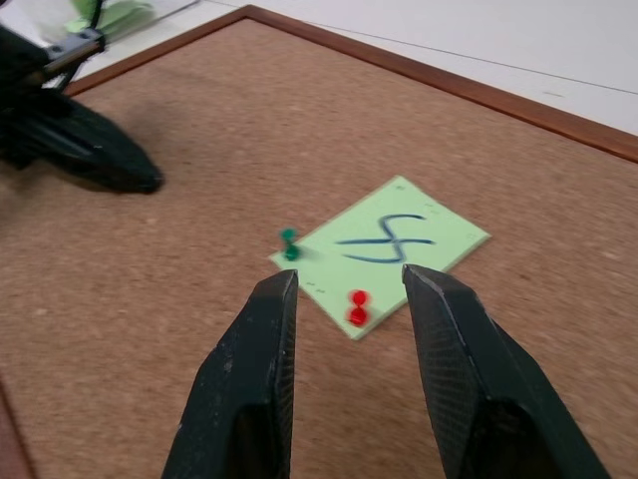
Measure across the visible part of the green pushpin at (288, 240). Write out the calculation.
Real size ~ 1.4 cm
Endpoints: (287, 228), (292, 260)
Size in pixels = sqrt((292 - 287)**2 + (260 - 228)**2) = 32 px
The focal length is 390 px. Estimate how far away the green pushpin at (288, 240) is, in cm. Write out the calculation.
Distance from the camera = focal length * real size / size in pixels = 390 * 1.4 / 32 = 17.1 cm
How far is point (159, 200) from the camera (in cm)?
19.9
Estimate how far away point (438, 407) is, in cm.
7.5
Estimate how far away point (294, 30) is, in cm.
31.2
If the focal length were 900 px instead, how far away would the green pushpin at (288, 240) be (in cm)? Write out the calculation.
Distance from the camera = focal length * real size / size in pixels = 900 * 1.4 / 32 = 39.4 cm
